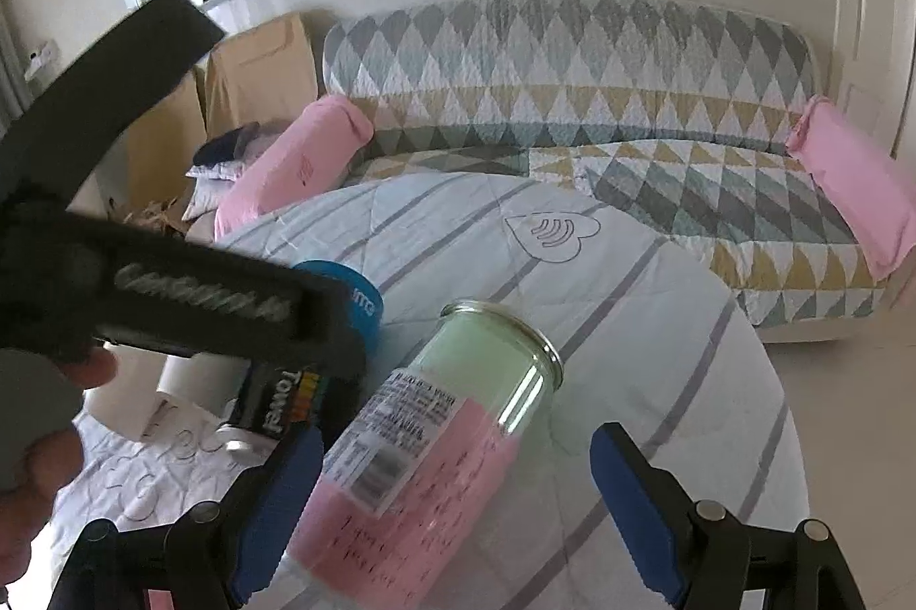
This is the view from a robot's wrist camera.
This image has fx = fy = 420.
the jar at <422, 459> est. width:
5.9 centimetres
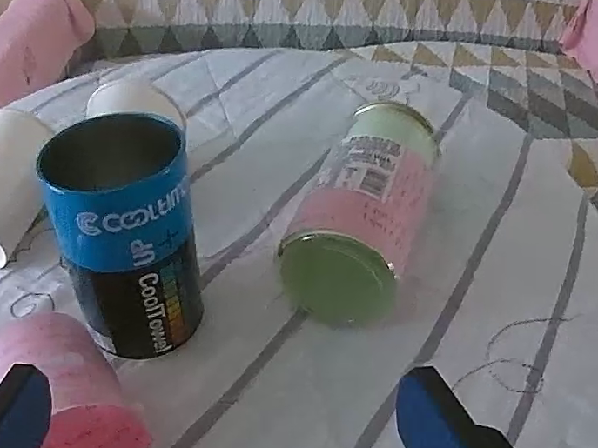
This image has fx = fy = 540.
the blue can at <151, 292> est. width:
5.8 centimetres
